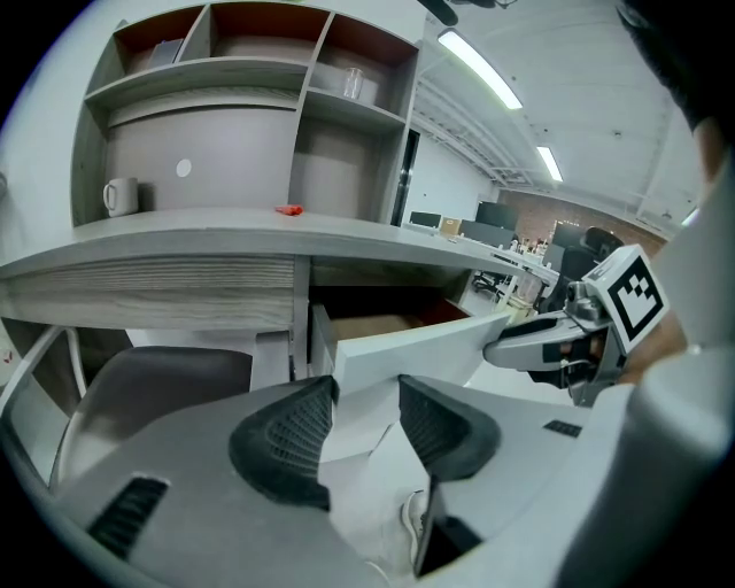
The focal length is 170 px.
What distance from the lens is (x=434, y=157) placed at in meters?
2.951

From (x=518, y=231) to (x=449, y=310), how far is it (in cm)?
547.9

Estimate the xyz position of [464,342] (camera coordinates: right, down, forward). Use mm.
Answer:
(83, 42, 131)

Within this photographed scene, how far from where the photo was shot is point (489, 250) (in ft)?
6.078

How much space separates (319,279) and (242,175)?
1.470ft

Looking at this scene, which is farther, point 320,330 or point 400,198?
point 400,198

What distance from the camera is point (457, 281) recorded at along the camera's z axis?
0.227 metres

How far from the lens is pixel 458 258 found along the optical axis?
0.399ft

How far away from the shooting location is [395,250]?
0.315 ft

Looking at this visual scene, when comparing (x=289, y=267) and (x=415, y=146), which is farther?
(x=415, y=146)

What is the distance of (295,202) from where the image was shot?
1.391 ft

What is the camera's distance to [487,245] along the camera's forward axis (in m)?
1.907

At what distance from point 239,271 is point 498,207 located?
2699 millimetres

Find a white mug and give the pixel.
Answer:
[118,196]

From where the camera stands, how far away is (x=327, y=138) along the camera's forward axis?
1.225 feet

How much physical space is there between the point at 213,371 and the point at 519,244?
2685 millimetres

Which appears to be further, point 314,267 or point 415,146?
point 415,146

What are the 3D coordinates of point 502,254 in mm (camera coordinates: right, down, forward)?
(1612, -458, 1709)
